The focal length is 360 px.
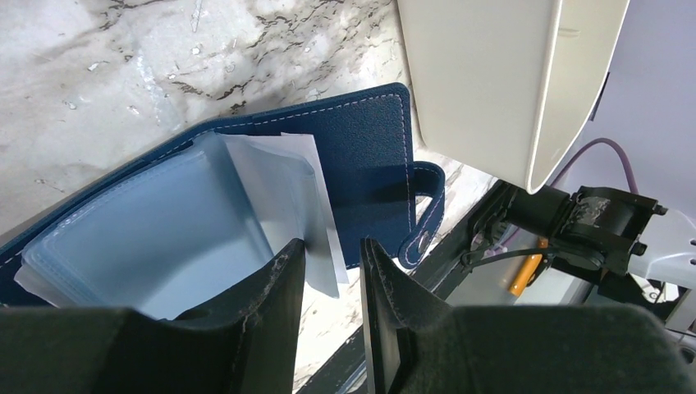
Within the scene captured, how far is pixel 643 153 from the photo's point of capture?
61.1cm

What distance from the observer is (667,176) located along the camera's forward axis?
0.61 meters

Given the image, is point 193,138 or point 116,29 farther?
point 193,138

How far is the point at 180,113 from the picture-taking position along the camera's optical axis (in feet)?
0.41

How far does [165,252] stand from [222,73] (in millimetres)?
69

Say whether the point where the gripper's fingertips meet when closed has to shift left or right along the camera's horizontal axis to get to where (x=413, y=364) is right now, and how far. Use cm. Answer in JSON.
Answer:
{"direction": "right", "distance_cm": 1.6}

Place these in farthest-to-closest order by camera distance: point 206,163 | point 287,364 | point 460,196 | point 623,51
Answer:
1. point 623,51
2. point 460,196
3. point 206,163
4. point 287,364

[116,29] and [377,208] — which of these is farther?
[377,208]

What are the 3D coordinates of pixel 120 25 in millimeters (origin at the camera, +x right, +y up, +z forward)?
(-68, 52, 103)

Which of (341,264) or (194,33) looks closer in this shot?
(194,33)

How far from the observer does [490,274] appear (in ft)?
1.88

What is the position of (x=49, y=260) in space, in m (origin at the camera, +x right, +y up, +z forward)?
(-0.089, -0.018, 0.104)

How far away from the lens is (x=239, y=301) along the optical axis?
0.08 meters

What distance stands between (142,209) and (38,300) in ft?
0.13

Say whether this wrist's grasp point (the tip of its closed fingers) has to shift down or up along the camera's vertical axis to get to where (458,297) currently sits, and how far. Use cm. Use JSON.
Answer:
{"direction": "down", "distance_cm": 11.6}

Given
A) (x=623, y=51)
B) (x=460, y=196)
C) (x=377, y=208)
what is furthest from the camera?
(x=623, y=51)

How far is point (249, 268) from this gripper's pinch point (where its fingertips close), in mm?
43

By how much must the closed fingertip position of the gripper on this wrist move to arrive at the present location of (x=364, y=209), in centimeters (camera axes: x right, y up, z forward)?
(1.2, 1.5, 0.0)

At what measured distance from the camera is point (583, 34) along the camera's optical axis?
8.83 inches

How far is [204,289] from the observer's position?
0.15 meters

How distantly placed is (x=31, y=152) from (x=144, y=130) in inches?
1.19

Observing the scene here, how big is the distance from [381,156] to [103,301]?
111 millimetres

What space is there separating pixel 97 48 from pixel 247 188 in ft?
0.21

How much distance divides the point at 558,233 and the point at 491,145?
0.26m

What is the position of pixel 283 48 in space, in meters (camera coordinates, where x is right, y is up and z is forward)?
(-0.028, 0.062, 0.145)

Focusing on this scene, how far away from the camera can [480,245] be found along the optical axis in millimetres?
439

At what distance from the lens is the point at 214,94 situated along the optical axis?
132 mm
